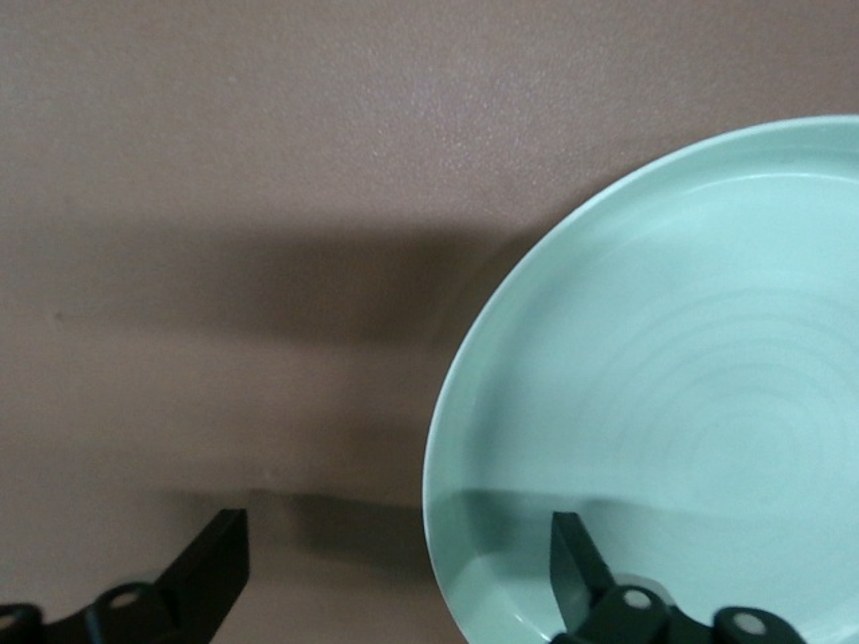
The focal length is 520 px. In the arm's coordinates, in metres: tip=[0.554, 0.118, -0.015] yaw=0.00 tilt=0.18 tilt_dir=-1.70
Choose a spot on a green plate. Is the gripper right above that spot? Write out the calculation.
Green plate: at (654, 381)
Going straight down, the gripper lands at: (401, 524)
Gap right in the picture ≈ 0.071 m
Gap up in the picture ≈ 0.051 m
Picture right, in the arm's axes = (cos(yaw), sin(yaw)) = (cos(0.00), sin(0.00)) = (1.000, 0.000)
Picture up, in the arm's axes = (-sin(yaw), cos(yaw)) = (0.000, 1.000)
Move = gap right × picture right + gap up × picture up = 0.071 × (1.000, 0.000) + 0.051 × (0.000, 1.000) = (0.071, 0.051) m
New position = tip + move = (0.554, 0.118) + (0.071, 0.051) = (0.625, 0.169) m
Length of the move = √(0.071² + 0.051²) = 0.087 m
Lined up (within 0.02 m)? 0.087 ≥ 0.02, so no
